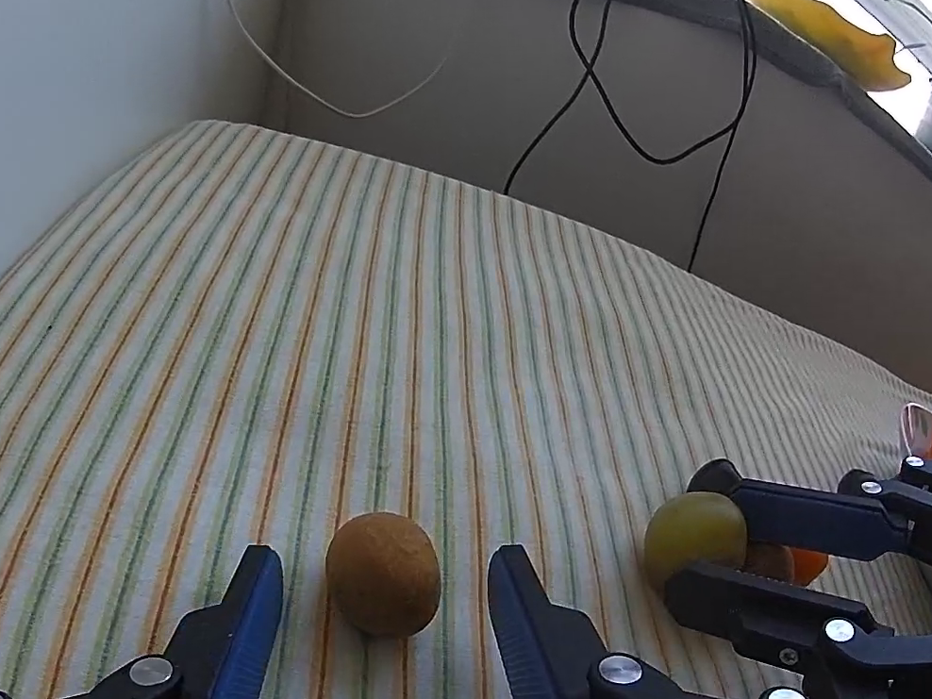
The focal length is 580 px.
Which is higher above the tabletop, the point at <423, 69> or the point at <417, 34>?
point at <417, 34>

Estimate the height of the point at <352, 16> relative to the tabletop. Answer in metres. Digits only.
0.046

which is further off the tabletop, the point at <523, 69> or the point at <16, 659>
point at <523, 69>

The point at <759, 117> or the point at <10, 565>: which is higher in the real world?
point at <759, 117>

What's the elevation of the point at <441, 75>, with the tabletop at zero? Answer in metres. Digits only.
0.016

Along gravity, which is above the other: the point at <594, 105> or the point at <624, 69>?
point at <624, 69>

